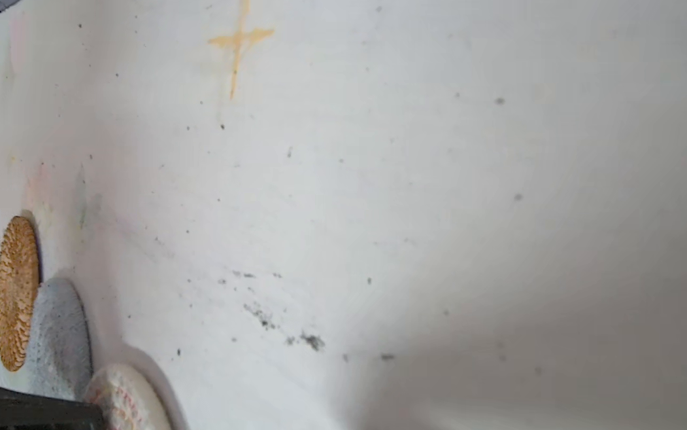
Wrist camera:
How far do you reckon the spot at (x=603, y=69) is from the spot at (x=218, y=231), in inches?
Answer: 4.3 in
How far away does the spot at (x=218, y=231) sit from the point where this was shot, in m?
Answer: 0.142 m
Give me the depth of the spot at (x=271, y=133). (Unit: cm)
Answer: 12.7 cm
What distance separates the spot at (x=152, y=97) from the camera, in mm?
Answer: 177 mm
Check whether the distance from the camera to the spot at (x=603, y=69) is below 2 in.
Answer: no
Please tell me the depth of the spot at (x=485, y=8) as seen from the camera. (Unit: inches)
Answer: 3.5 in
